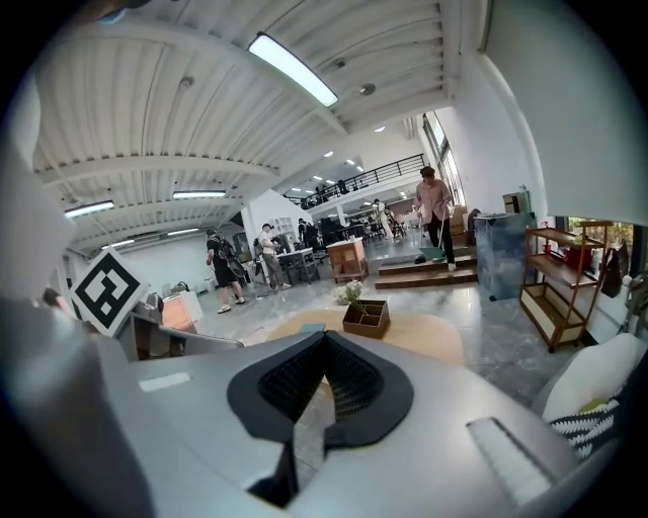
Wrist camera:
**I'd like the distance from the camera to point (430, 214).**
Its depth is about 174.2 cm.

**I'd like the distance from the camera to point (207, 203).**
Its depth is about 328.0 cm.

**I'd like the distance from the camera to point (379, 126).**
Its depth is about 200.8 cm.

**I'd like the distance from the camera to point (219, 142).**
Its depth is about 174.0 cm.

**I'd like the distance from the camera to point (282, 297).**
Its depth is about 285.4 cm.

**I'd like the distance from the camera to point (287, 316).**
Its depth is about 204.3 cm.

